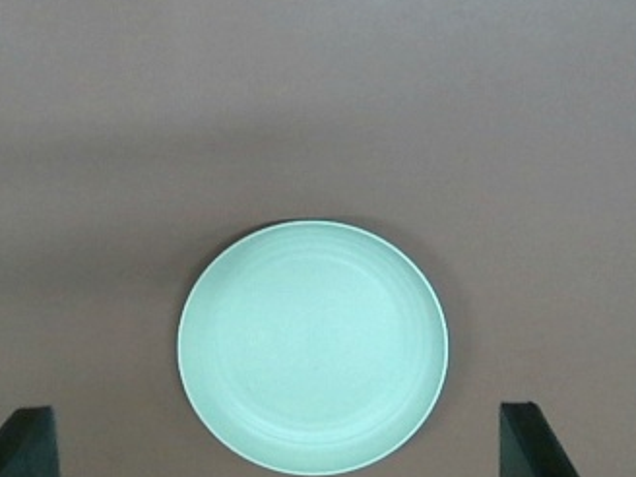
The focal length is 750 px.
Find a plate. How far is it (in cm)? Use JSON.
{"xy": [313, 336], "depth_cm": 63.6}
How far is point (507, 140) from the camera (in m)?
0.613
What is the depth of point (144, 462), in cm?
66.5
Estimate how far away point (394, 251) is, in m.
0.618
